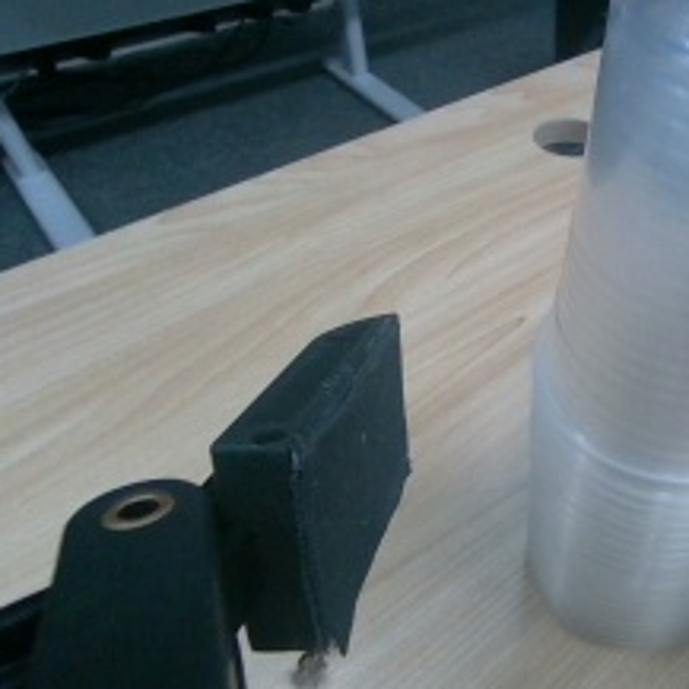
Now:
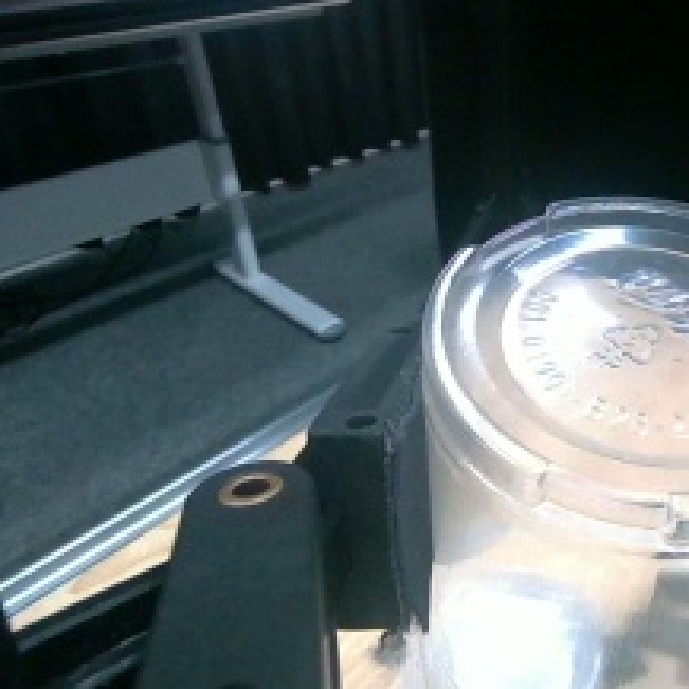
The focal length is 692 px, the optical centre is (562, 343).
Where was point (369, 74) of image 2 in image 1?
out of view
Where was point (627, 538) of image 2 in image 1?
moved
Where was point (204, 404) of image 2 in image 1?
hidden
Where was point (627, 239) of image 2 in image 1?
moved
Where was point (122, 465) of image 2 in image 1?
hidden
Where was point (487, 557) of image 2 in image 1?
moved
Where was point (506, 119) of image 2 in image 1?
out of view
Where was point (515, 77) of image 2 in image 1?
out of view
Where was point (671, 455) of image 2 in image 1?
moved
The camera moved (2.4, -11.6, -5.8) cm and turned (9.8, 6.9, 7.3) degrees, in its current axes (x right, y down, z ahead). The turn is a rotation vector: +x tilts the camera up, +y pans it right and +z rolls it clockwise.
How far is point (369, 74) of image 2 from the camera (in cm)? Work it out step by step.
Match in image 1: out of view, so can't triangulate
Estimated depth ≈ 235.9 cm
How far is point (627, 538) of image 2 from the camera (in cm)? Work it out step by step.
Match in image 1: it moved, so can't triangulate
Estimated depth ≈ 7.1 cm
